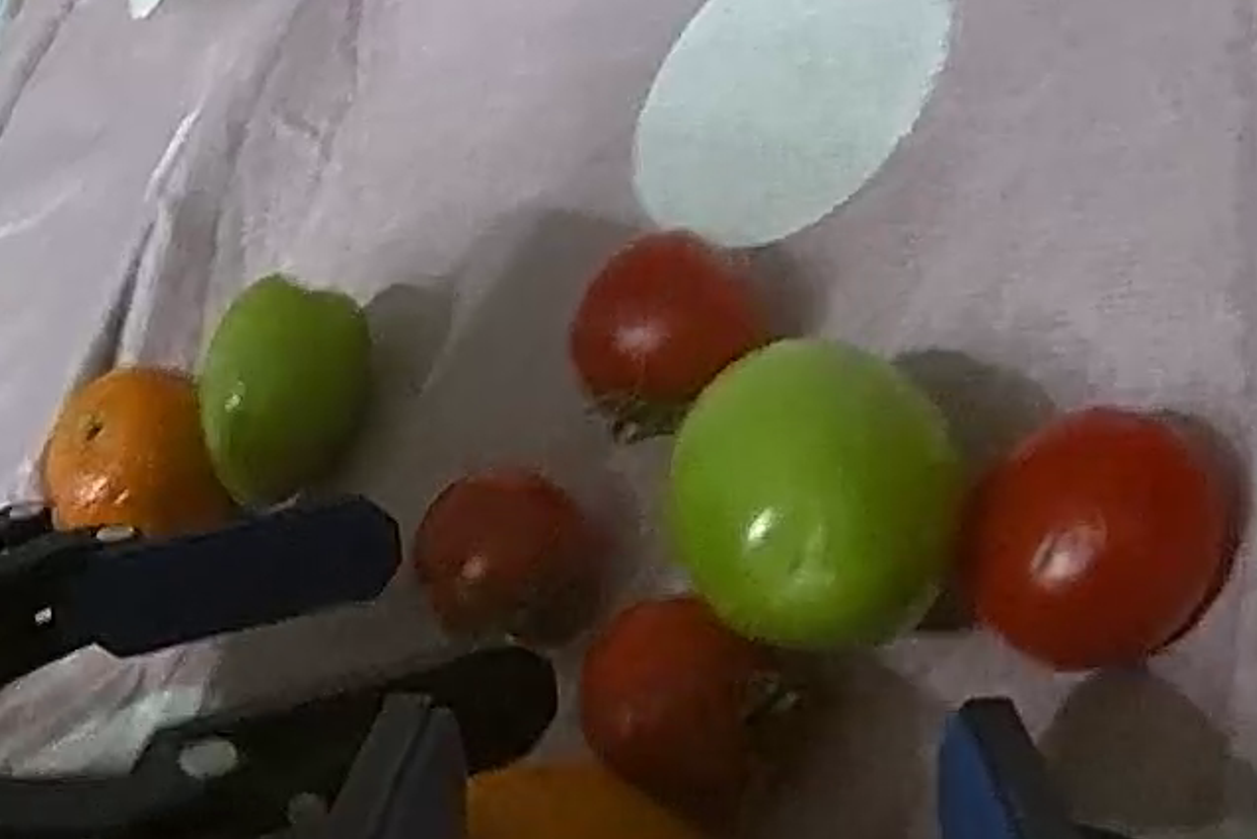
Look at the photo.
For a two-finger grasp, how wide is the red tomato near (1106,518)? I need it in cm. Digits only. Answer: 3.1
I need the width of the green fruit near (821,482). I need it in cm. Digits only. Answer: 3.3
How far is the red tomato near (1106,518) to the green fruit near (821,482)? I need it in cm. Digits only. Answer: 3.1
